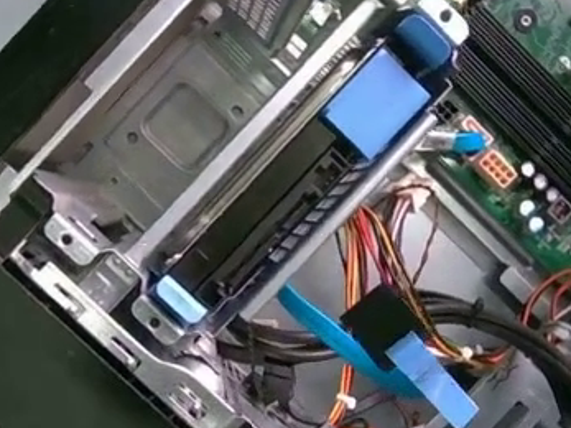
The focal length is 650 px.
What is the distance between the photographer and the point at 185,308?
0.188 metres

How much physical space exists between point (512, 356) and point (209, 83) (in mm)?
201

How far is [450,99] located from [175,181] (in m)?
0.147

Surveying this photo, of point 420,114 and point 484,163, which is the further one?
point 484,163

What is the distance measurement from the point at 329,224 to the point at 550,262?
0.196m

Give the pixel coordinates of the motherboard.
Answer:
(561,46)

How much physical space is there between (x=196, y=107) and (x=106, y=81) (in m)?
0.169

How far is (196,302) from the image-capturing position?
0.189 m

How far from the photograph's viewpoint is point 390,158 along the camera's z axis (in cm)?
21.1

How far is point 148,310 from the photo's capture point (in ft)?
0.625

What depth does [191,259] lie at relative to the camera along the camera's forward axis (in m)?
0.196

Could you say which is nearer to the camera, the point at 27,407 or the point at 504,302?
the point at 27,407

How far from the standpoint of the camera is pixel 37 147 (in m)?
0.176

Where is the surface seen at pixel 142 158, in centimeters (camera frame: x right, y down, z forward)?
(-7.6, -2.9, 34.1)

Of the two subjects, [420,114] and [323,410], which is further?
[323,410]

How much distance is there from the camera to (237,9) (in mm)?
321

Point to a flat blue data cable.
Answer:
(380,344)

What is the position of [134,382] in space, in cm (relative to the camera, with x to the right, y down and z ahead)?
(-4.3, 4.8, 18.1)

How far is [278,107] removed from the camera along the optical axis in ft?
0.652
